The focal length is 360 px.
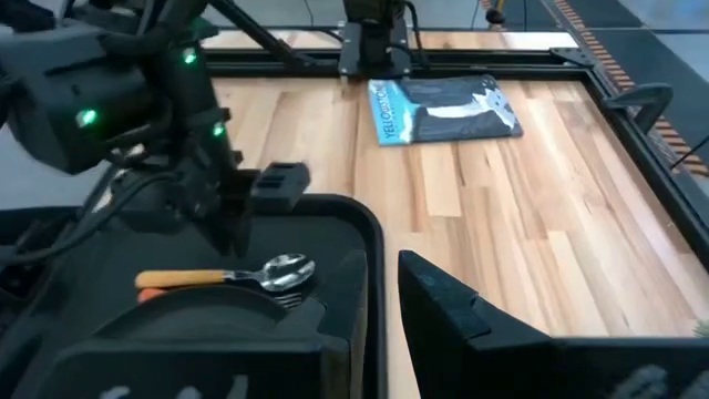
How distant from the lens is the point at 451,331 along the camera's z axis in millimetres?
66

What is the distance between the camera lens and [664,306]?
36.7cm

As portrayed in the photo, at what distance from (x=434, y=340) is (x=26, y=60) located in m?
0.24

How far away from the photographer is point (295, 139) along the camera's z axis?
21.46 inches

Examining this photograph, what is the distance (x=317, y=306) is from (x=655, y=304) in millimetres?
447

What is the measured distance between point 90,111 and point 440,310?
0.768 ft

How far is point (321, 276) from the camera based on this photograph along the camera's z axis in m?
0.39

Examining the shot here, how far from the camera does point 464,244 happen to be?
41.9 cm

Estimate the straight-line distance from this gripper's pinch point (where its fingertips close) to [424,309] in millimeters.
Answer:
30

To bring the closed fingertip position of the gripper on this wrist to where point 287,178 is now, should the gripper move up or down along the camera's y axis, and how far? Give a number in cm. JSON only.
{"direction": "up", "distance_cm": 3.7}

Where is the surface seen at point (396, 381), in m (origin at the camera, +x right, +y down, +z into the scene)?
(0.041, 0.164, 0.325)

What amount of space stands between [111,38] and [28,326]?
30.9 cm

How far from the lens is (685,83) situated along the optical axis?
2.21m

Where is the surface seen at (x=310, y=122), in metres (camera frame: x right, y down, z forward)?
(-0.063, -0.126, 0.571)

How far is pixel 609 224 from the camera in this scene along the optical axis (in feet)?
1.43

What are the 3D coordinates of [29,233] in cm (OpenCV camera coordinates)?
(-36.4, 3.6, 40.3)

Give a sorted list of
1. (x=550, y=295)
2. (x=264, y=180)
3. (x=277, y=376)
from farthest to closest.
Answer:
(x=550, y=295) → (x=264, y=180) → (x=277, y=376)

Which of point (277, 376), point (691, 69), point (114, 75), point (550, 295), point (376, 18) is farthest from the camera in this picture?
point (691, 69)

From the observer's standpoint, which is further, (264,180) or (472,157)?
(472,157)

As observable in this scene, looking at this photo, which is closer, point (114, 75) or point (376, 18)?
point (114, 75)

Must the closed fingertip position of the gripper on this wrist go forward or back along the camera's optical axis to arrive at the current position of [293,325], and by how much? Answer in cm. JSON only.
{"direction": "back", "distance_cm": 4.6}

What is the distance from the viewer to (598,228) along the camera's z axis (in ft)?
1.41

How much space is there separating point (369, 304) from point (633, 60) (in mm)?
2985

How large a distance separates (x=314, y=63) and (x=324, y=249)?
38.4 cm

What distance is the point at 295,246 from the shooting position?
1.373ft

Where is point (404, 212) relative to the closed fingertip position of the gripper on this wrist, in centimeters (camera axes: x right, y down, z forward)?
(5.7, -0.6, 34.1)

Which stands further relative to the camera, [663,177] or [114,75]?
[663,177]
